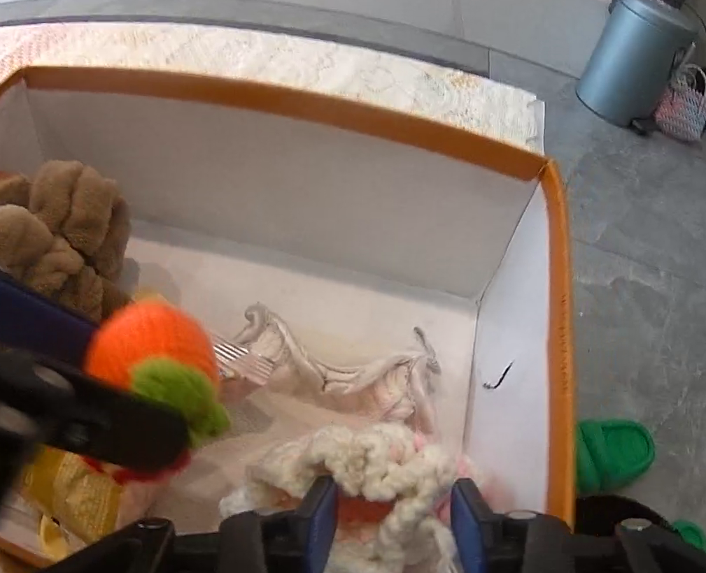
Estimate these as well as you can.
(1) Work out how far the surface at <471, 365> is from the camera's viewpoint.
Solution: Approximately 27.1cm.
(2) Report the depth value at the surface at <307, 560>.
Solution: About 8.8cm from the camera.
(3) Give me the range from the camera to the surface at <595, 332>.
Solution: Around 85.0cm.
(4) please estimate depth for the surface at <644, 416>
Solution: Maybe 75.7cm.
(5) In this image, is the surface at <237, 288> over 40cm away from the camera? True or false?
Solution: False.
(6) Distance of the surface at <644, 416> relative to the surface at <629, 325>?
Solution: They're about 18.7cm apart.
